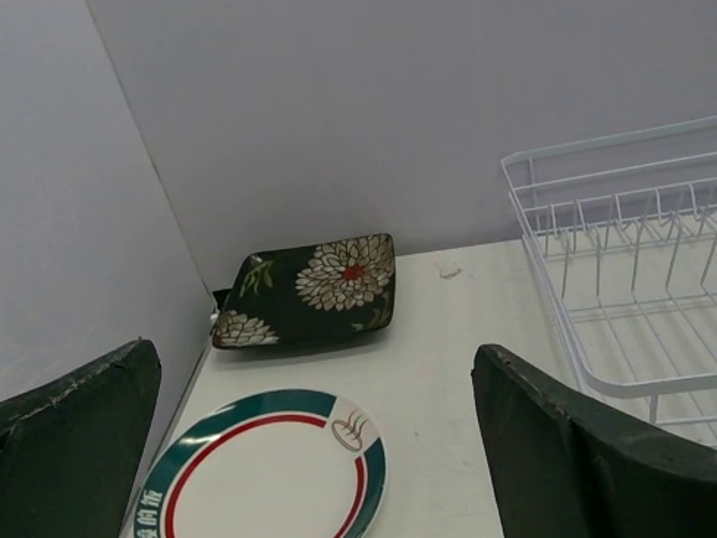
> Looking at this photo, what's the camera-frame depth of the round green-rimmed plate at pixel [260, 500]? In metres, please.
Approximately 0.432 m
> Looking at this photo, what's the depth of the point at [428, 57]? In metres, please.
Approximately 0.609 m
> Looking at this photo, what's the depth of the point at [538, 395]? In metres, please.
Approximately 0.105 m
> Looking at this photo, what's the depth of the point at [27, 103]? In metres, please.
Approximately 0.468 m
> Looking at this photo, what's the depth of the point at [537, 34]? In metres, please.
Approximately 0.593 m
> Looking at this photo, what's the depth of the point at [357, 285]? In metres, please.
Approximately 0.659 m
